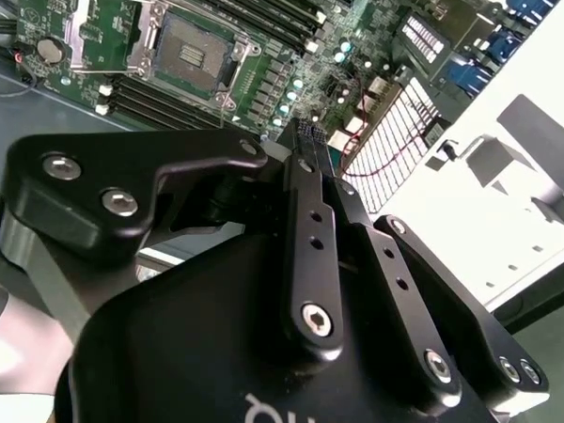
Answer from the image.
depth to pixel 302,397: 2.5 inches.
pixel 358,31 depth value: 11.9 inches.
distance between pixel 358,31 and pixel 184,102: 6.5 inches.
pixel 184,102 depth from viewpoint: 13.6 inches.
depth at pixel 236,331: 2.7 inches.
pixel 309,83 vs pixel 495,20 depth delta: 5.3 inches.
straight-line distance pixel 302,397 to pixel 495,20: 8.6 inches.
